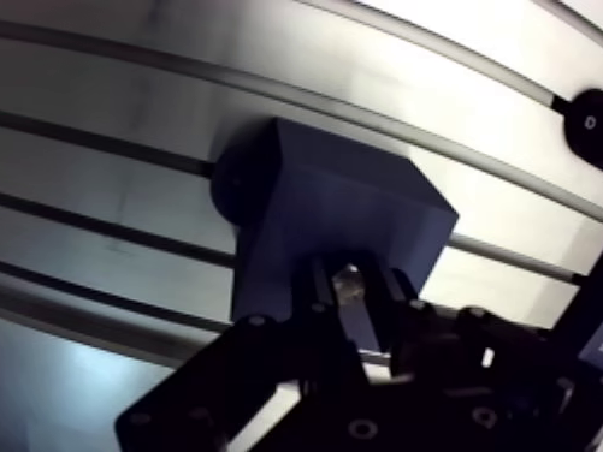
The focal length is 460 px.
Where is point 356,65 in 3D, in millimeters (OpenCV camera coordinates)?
(28, -78, 216)

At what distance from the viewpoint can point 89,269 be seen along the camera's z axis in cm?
25.7

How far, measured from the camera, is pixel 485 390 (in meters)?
0.091

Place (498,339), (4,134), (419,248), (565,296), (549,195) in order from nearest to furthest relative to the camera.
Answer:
(498,339) → (419,248) → (4,134) → (549,195) → (565,296)

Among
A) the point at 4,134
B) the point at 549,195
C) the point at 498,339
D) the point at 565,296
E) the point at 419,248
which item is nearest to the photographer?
the point at 498,339

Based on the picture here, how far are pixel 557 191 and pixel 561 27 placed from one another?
0.105 metres

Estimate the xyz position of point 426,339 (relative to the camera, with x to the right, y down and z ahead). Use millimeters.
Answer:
(33, 29, 115)

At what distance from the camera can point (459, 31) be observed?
0.210 m

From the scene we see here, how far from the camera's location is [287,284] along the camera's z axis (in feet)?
0.589

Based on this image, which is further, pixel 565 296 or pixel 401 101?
pixel 565 296

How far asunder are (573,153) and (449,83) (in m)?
0.096

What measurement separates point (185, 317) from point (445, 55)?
8.59 inches

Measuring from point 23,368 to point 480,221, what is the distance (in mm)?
322

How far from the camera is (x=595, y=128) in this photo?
8.89 inches

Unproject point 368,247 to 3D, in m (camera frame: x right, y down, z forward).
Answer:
(0.026, 0.008, 0.176)

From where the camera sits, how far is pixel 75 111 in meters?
0.213

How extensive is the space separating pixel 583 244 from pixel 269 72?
9.27 inches

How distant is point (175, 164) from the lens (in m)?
0.237

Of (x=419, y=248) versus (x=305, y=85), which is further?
(x=305, y=85)

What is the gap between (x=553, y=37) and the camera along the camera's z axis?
213 mm

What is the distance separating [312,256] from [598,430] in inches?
4.66

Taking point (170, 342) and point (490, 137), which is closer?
point (490, 137)

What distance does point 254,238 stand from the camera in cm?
17.3
